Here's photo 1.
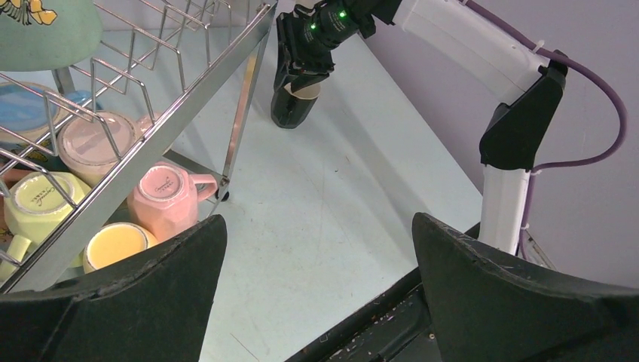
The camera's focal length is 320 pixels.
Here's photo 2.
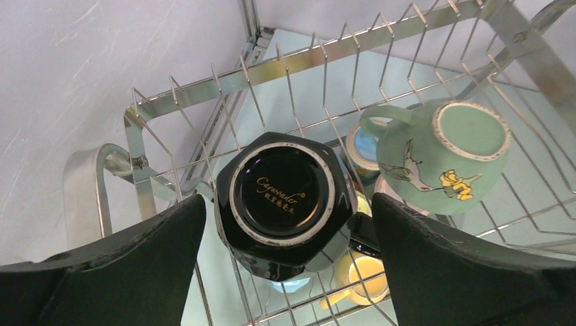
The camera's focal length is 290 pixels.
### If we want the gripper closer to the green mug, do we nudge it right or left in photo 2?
right

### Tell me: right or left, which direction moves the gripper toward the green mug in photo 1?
left

